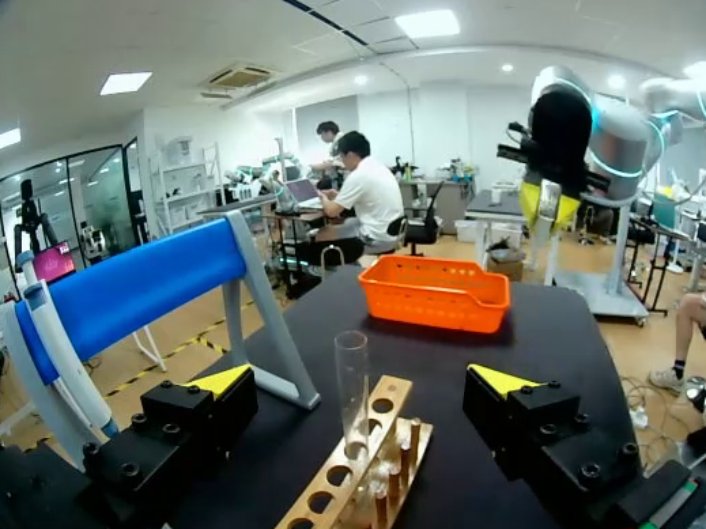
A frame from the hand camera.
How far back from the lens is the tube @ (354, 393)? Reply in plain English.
Its depth is about 0.6 ft.
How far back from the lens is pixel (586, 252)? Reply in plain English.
Its depth is about 9.3 ft.
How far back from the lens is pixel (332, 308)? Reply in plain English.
Its depth is about 2.1 ft.
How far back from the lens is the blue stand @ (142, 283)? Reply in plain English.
Its depth is about 0.7 ft.
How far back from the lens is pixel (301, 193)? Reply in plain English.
Its depth is about 7.9 ft.
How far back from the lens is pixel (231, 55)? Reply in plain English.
Its depth is about 8.4 ft.
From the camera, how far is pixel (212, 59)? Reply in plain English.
About 8.2 ft.
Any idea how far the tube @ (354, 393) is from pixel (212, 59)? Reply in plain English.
About 12.6 ft.
